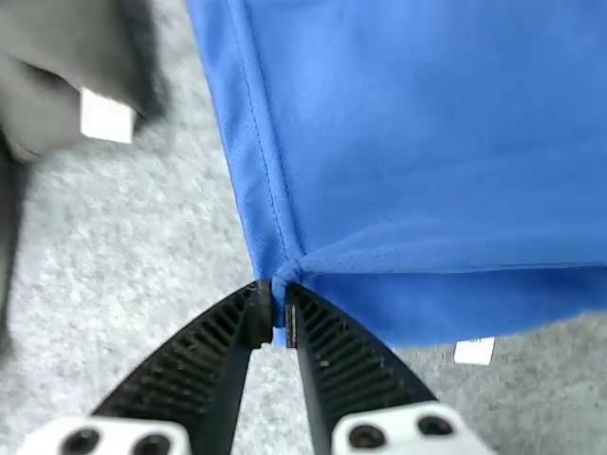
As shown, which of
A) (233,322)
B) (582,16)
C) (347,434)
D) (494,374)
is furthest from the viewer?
(494,374)

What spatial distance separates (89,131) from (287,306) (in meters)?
0.084

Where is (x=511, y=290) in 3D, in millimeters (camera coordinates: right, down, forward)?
(78, 24, 154)

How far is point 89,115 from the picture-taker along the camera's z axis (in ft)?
0.454

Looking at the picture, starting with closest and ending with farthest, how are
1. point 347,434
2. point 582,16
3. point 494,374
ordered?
point 347,434 → point 582,16 → point 494,374

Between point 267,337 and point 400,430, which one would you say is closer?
point 400,430

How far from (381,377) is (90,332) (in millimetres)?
137

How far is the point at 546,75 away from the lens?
0.146m

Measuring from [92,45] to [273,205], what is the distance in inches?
2.99

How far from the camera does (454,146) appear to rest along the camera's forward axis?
0.484 ft

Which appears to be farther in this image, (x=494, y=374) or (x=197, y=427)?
(x=494, y=374)

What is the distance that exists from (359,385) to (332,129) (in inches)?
3.55

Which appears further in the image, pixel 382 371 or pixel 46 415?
pixel 46 415

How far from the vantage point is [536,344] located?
0.546ft

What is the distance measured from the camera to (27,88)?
0.445 feet

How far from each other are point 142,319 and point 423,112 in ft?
0.439

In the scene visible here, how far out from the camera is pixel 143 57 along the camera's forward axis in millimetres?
156

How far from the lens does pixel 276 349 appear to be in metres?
0.175

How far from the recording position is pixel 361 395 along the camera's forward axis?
84 mm

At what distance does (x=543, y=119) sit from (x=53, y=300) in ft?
0.645

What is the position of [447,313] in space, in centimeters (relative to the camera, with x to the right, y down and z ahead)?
(5.5, 3.3, 15.5)

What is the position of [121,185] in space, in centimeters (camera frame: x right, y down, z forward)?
(-6.6, -1.4, 16.6)

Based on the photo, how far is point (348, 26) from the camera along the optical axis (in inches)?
5.83
